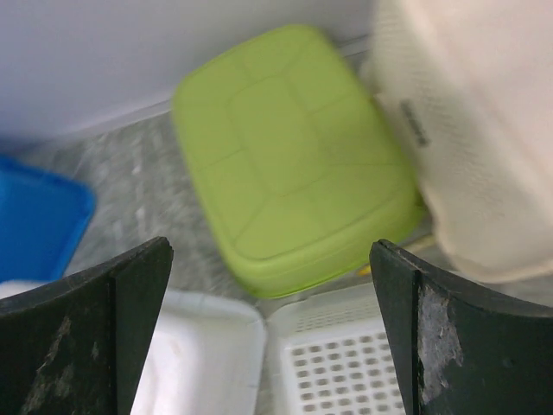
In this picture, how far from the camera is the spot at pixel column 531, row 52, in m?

0.268 m

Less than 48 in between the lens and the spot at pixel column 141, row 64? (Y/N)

Y

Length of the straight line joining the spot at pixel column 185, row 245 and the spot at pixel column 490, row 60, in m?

0.411 m

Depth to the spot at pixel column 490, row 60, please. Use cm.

27.2 cm

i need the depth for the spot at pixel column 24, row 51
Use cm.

43.4 cm

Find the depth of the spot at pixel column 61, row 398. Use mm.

76 mm

